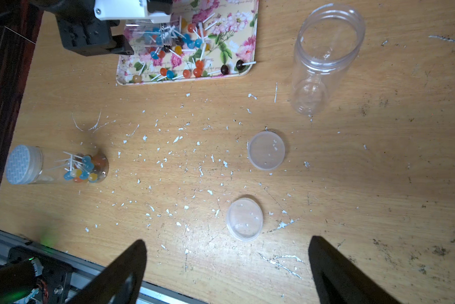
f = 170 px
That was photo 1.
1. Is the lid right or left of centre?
Left
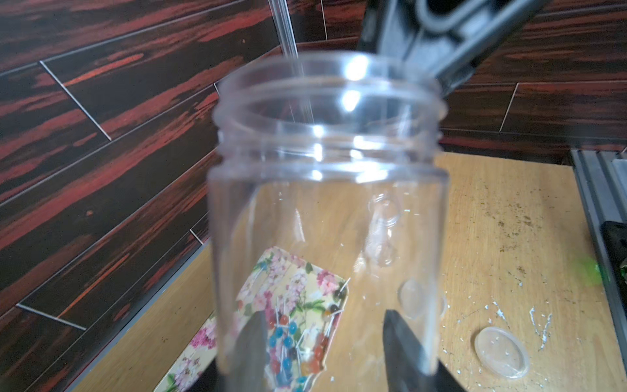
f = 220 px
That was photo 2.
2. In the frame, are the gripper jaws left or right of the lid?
Left
